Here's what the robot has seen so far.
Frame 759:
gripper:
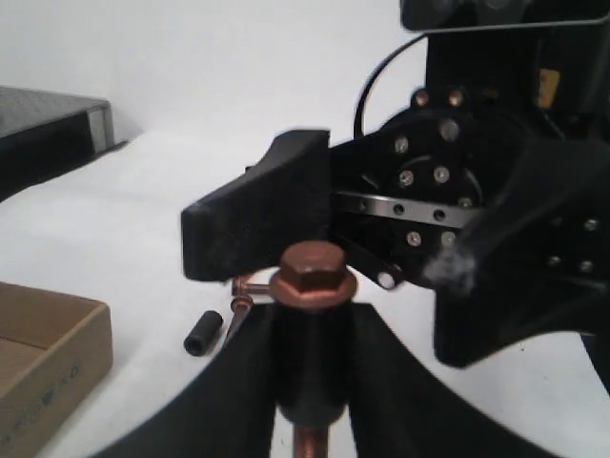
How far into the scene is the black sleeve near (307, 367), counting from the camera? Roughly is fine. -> 107 millimetres
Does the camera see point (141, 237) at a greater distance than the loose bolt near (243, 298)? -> yes
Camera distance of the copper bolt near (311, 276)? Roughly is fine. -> 103 millimetres
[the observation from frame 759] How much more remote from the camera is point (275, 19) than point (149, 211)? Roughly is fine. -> 183 millimetres
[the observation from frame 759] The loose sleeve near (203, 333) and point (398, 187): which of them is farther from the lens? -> the loose sleeve near (203, 333)
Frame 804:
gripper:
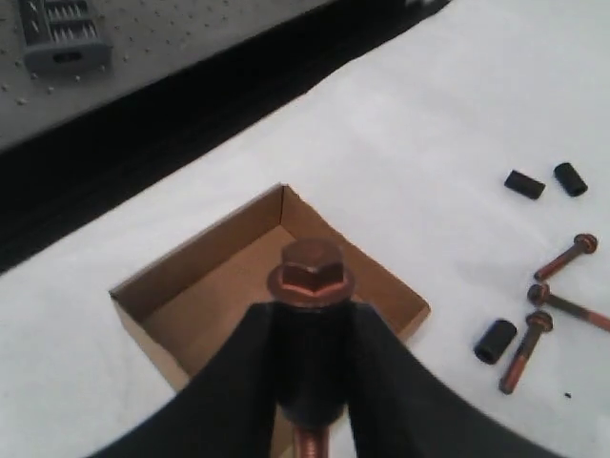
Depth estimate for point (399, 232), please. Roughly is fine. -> 439 millimetres
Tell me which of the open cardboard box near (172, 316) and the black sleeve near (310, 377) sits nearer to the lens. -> the black sleeve
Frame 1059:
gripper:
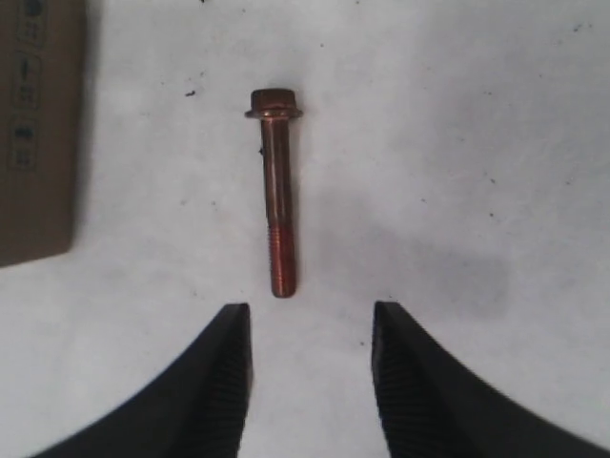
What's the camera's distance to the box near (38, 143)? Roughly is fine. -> 177 millimetres
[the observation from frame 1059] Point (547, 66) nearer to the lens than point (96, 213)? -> yes
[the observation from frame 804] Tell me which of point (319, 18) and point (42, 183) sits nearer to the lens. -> point (42, 183)
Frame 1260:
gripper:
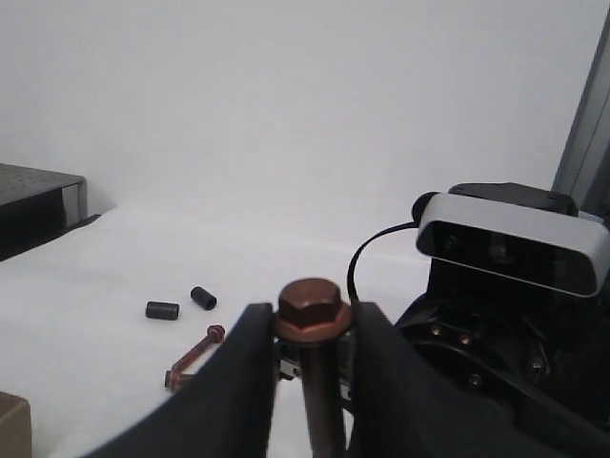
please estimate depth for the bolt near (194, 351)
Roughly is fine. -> 471 millimetres
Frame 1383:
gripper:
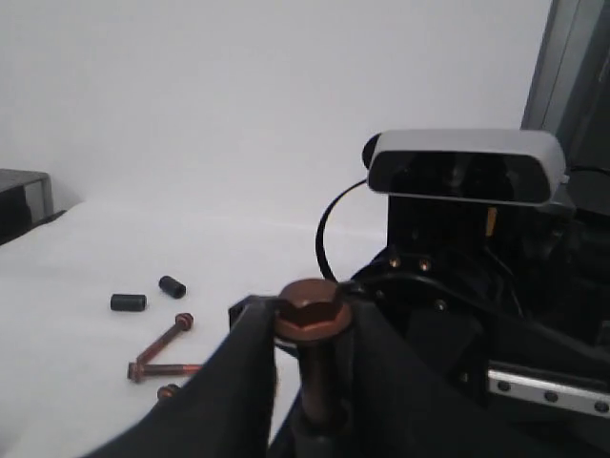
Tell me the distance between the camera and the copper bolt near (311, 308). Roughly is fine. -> 111 millimetres
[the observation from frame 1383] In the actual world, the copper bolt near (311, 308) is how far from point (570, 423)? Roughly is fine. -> 118 millimetres
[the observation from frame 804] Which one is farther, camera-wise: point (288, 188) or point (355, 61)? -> point (355, 61)
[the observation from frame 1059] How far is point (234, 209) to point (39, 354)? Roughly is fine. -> 119 millimetres
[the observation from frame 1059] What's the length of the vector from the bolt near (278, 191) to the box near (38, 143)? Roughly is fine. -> 90 millimetres
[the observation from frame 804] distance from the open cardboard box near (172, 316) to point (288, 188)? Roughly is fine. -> 132 millimetres
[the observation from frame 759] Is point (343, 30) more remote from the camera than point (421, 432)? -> yes
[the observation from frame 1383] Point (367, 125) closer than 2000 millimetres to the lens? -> yes
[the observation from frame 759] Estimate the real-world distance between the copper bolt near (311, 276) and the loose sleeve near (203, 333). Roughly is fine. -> 268 millimetres
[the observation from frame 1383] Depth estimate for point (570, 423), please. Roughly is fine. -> 166 millimetres
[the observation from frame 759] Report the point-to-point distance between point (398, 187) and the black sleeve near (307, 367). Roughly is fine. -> 92 millimetres
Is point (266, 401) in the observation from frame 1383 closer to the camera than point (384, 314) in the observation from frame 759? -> yes
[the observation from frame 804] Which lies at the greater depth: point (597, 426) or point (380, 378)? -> point (597, 426)
